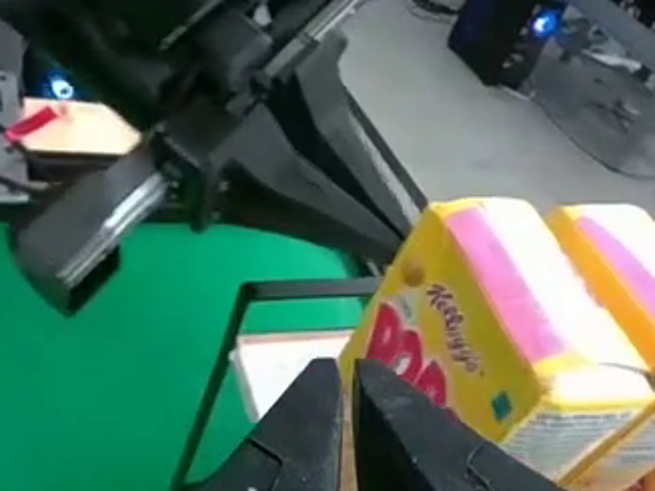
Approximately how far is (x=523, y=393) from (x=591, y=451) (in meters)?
0.062

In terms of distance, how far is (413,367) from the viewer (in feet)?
0.679

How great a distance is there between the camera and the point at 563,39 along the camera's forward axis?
3.459 m

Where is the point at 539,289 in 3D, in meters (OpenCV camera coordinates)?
(0.058, 0.012, 0.181)

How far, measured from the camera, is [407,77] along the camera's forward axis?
302.7 cm

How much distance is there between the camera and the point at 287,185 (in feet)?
0.711

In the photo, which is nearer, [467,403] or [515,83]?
[467,403]

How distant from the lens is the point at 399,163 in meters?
2.412

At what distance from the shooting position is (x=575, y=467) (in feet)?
0.696

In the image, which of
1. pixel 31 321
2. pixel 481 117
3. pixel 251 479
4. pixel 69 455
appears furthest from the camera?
pixel 481 117

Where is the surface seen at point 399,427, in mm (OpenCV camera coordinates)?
(9, 22, 79)

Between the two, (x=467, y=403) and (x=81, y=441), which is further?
(x=81, y=441)

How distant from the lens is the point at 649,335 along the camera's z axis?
19.7 cm

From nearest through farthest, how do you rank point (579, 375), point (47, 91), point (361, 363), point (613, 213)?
point (361, 363) < point (579, 375) < point (613, 213) < point (47, 91)

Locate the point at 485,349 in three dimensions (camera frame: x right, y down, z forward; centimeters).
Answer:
(4.3, 2.8, 18.0)

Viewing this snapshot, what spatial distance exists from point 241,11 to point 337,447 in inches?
6.79

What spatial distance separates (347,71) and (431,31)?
0.927 metres

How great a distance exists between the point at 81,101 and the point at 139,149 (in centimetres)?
49.2

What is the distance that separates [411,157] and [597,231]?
7.522ft

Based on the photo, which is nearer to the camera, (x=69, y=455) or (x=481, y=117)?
(x=69, y=455)

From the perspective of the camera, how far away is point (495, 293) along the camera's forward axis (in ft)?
0.593

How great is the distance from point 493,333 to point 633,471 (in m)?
0.098

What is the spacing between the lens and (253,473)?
2.63 inches
